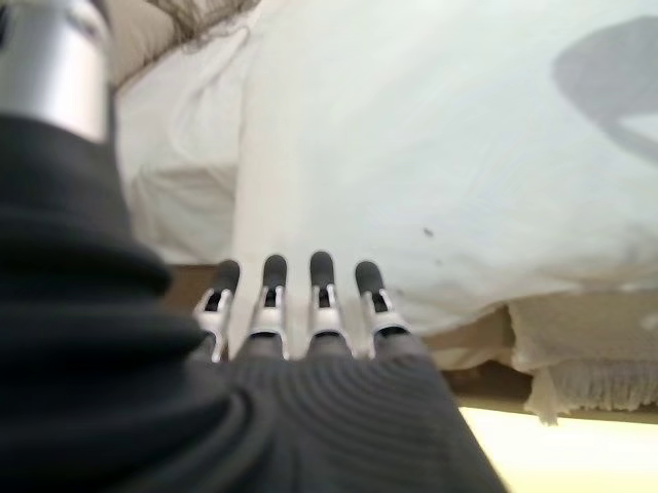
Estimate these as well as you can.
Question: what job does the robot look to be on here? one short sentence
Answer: It looks like it's working at a bed, maybe making it or straightening the covers, though a still can't confirm which.

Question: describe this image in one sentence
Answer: A wrist-camera view of a dark robot hand with four black-tipped fingers over a bed with white bedding, with a fringed beige cloth hanging at the side and a bright pale floor at lower right.

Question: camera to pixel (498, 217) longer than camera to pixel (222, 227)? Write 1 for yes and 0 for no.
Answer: 0

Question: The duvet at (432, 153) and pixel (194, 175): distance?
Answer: 34.1cm

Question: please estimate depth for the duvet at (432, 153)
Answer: 26.3cm

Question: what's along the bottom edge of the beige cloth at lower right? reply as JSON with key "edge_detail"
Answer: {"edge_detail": "fringe"}

